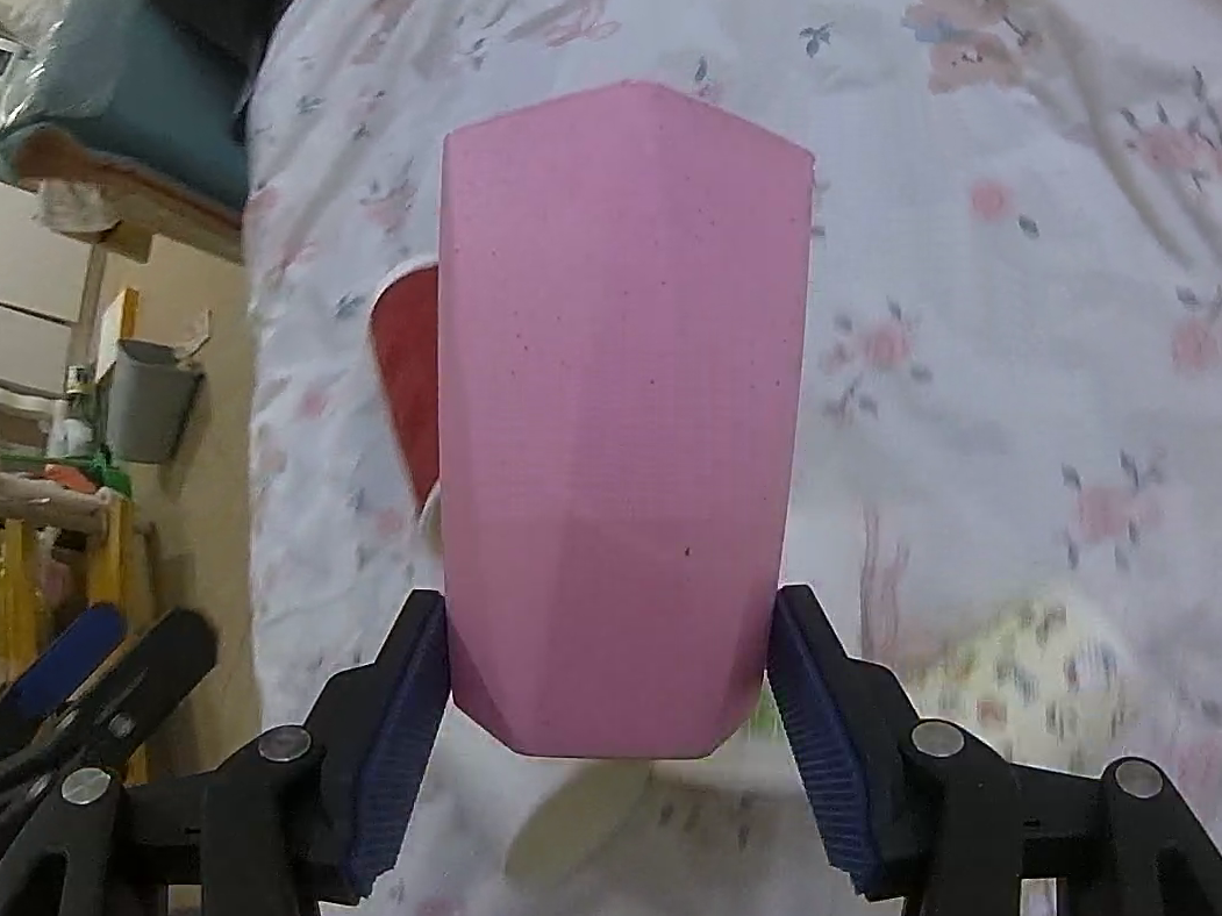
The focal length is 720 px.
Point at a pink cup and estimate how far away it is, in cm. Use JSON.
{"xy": [622, 417], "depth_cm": 9.5}
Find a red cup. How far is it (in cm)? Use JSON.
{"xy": [407, 371], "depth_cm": 28.0}
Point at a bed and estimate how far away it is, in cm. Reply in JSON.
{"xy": [1163, 348], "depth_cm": 19.6}
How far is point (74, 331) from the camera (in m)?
2.032
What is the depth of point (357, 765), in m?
0.070
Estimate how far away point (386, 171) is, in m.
0.415
